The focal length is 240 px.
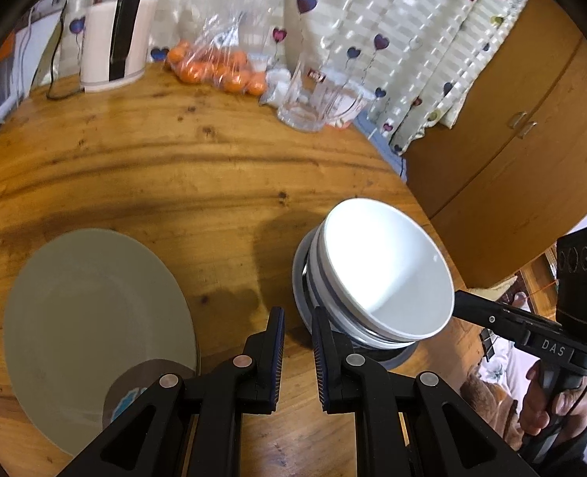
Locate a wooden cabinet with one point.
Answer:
[512,127]

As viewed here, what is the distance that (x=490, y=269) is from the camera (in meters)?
0.721

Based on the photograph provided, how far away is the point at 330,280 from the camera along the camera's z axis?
12.9 cm

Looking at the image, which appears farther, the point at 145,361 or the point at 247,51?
the point at 247,51

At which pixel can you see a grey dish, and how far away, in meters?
(303, 299), 0.152 meters

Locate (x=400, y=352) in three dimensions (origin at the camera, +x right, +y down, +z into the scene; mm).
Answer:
(78, 81, 148)

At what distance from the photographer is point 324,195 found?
28.4cm

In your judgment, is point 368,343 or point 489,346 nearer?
point 368,343

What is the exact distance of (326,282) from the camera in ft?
0.440

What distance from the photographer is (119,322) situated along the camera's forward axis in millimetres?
112

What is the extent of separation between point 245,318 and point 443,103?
1.013 metres

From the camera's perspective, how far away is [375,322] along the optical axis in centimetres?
11.3

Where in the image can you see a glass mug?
(317, 100)

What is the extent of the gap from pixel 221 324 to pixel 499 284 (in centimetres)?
103.5

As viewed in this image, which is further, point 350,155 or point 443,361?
point 350,155

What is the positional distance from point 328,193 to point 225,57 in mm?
317

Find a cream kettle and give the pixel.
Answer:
[113,41]

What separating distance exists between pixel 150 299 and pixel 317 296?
103 millimetres

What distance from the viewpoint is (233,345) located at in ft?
0.508

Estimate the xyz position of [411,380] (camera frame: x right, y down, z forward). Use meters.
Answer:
(0.042, 0.049, 0.066)

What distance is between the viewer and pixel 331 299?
5.22 inches
